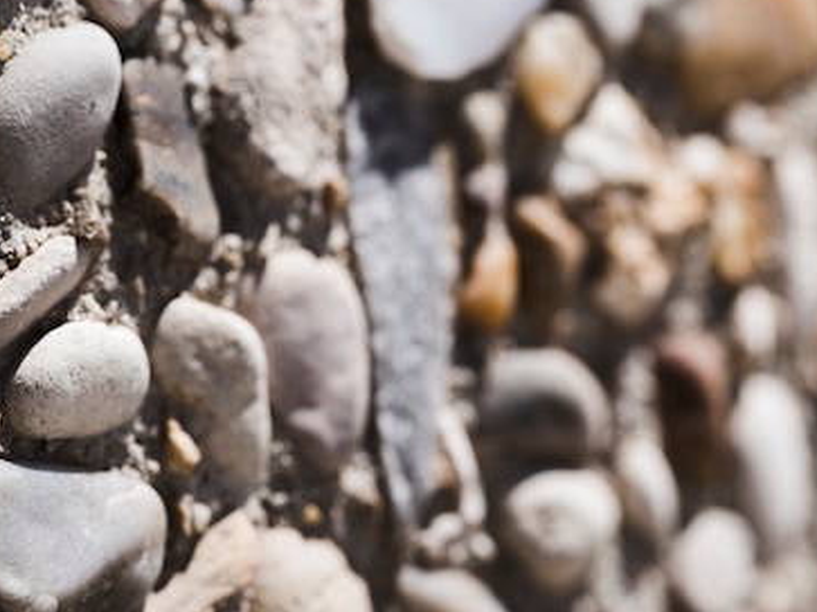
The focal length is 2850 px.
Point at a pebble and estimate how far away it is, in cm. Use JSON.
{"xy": [406, 284], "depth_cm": 29.7}
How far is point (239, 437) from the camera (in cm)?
27.7
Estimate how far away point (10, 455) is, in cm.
25.7
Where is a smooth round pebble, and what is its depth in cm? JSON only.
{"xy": [50, 111], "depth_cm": 25.5}
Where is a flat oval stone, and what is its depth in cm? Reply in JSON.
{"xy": [48, 538], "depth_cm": 25.6}
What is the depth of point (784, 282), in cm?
35.8
